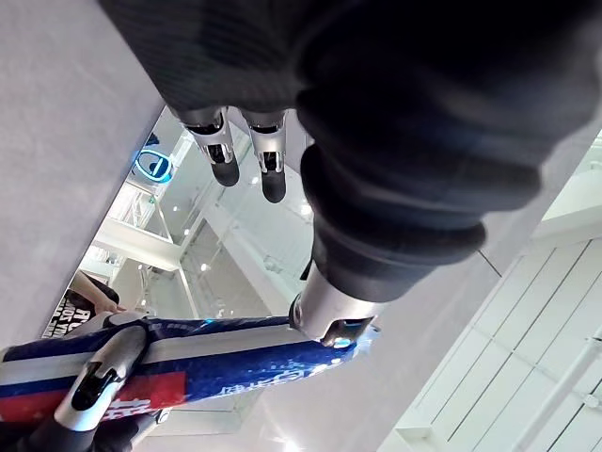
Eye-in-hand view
Please compare point (115,138) and point (357,422) and say which is nearer to the camera.
[A] point (115,138)
[B] point (357,422)
A
Which is nearer to the camera, would you say: point (216,335) or point (407,228)?
[A] point (216,335)
[B] point (407,228)
B
Measure how far point (176,339) and point (216,335) are from each other.
[A] 2.1 centimeters
[B] 1.0 centimeters
A
Give me the direct distance from point (115,138) to point (35,319).
[A] 51.6 centimeters
[B] 22.5 centimeters
[C] 34.1 centimeters
C
